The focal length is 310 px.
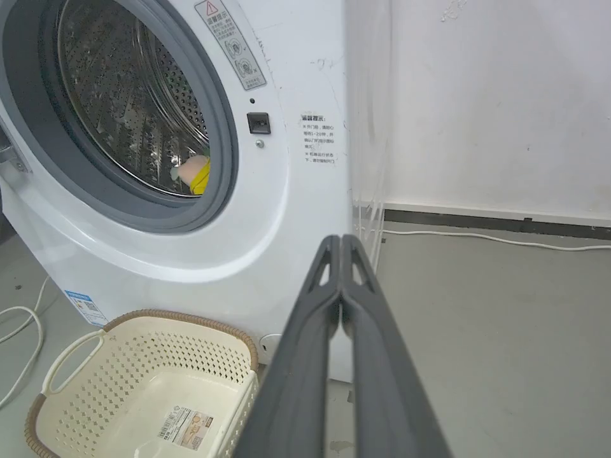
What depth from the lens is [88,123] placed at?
1.834 feet

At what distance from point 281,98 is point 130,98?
1.361ft

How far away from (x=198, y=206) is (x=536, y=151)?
0.759 meters

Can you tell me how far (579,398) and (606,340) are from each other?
168mm

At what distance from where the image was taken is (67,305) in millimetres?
863

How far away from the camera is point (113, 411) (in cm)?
56.8

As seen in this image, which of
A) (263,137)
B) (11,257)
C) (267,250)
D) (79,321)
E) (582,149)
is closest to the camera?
(263,137)

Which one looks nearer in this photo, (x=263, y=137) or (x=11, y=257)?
(x=263, y=137)

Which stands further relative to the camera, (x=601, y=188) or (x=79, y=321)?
(x=79, y=321)

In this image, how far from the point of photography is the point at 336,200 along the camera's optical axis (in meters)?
0.346

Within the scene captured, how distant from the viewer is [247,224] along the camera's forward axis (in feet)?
1.419

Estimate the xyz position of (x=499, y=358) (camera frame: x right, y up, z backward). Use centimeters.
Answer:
(39.2, -26.1, -57.7)

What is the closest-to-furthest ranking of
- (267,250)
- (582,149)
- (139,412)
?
(267,250)
(139,412)
(582,149)

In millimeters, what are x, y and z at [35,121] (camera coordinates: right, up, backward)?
(-387, 153, -483)

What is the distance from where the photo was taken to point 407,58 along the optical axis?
0.706m

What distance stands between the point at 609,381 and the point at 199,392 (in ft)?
2.573

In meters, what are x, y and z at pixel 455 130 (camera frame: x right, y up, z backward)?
(0.365, 0.243, -0.746)

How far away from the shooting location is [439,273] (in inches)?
30.59

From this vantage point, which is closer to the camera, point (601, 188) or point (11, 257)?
point (601, 188)

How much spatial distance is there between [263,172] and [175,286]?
279mm

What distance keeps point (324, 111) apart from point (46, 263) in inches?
25.44

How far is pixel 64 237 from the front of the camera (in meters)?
0.566

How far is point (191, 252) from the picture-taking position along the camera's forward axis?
1.649ft
